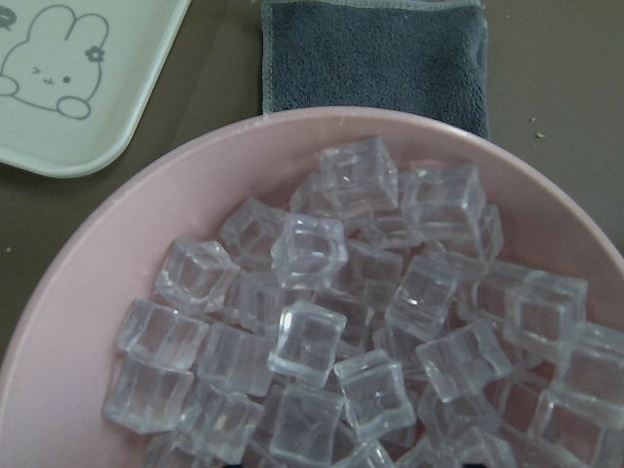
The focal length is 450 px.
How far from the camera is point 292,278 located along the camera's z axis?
0.170 m

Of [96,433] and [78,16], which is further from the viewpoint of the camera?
[78,16]

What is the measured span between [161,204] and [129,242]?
17 mm

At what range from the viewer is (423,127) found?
0.492 ft

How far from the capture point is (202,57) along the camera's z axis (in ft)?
0.840

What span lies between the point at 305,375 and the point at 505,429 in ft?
0.247

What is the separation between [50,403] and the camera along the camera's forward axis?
140 mm

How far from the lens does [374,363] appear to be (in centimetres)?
17.7

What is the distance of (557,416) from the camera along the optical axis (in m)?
0.155

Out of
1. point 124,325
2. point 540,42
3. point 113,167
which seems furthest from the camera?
point 540,42

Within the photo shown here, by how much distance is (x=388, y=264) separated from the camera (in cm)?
17.1

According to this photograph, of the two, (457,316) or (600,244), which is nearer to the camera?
(600,244)

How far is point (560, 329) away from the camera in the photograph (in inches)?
6.12

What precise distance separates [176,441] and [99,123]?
16.7cm

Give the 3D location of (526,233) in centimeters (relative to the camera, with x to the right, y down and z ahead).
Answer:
(7.4, 0.0, 15.7)

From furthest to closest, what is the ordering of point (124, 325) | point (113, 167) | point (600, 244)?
point (113, 167), point (124, 325), point (600, 244)

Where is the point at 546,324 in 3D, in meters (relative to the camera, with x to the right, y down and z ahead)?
(0.081, 0.032, 0.157)

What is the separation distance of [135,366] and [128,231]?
5.2 cm

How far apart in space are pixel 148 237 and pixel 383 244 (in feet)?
0.277

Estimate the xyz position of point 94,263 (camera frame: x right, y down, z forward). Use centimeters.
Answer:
(-6.9, 1.0, 14.2)

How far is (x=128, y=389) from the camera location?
0.537ft

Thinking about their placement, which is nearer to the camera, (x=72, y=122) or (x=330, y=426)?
(x=330, y=426)
